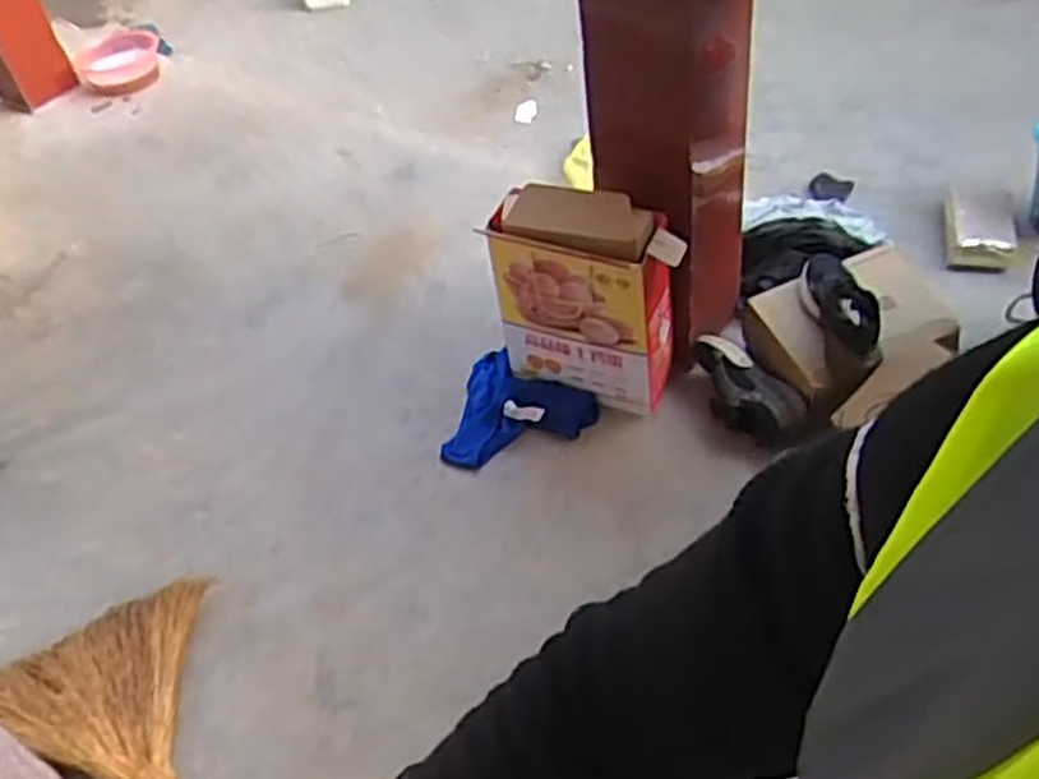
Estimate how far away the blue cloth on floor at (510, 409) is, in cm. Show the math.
Edges: (460, 415), (599, 415)
True size ≈ 28.4 cm
Apparent size = 599 − 460 = 139 px
Focal length ≈ 940 px
Depth = focal length × true size ÷ apparent size = 940 × 28.4 ÷ 139 = 192.1 cm
